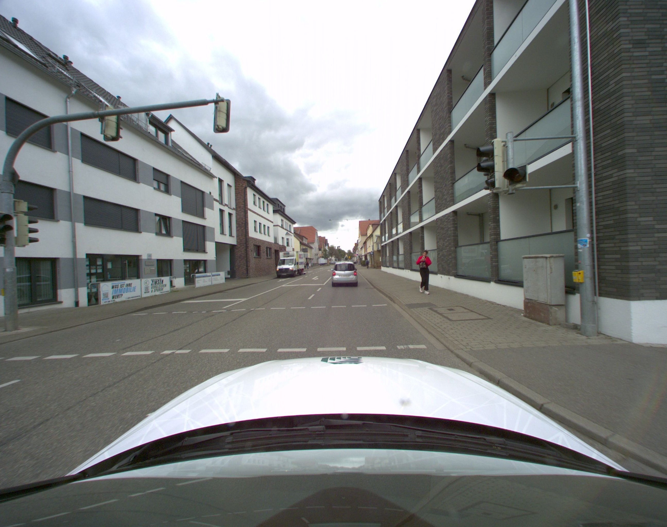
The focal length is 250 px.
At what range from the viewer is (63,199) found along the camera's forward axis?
33.6 ft

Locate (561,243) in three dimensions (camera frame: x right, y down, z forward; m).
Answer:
(4.61, -0.38, 5.16)

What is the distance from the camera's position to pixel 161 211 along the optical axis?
51.2 feet

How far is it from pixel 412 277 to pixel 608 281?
1324 centimetres

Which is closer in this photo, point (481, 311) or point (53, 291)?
point (481, 311)

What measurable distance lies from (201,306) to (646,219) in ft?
39.2

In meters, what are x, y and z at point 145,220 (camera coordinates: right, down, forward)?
(-11.10, -2.33, 14.34)

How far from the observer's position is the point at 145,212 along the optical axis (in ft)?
47.1

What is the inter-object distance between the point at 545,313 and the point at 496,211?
3.50 metres

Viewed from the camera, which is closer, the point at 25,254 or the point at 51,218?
the point at 25,254

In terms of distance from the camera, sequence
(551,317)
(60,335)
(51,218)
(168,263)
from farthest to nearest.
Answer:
(168,263)
(51,218)
(60,335)
(551,317)

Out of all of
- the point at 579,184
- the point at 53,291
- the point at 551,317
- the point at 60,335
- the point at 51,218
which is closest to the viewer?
the point at 579,184

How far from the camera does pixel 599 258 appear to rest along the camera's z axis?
4303mm

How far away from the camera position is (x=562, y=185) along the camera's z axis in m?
4.33

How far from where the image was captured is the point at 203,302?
10801 millimetres

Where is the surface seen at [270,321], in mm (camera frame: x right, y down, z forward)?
(-1771, 1531, 6504)

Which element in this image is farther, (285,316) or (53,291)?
(53,291)

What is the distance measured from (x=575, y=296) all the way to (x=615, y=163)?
2.26 metres

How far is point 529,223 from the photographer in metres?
7.43

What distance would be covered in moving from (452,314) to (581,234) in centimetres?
288

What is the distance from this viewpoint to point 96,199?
11.7 meters

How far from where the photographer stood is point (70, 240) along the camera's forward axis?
34.3 feet

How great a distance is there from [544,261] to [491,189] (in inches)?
78.9
